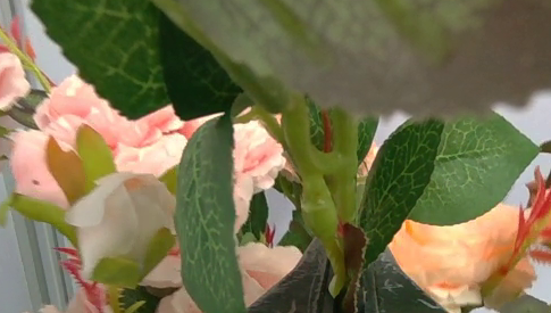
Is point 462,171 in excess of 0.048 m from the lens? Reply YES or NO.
YES.
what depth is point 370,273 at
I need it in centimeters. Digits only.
10.1
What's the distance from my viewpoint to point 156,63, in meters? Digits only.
0.080
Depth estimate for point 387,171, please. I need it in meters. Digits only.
0.111
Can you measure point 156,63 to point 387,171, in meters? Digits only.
0.057
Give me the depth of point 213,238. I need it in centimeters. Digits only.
9.1
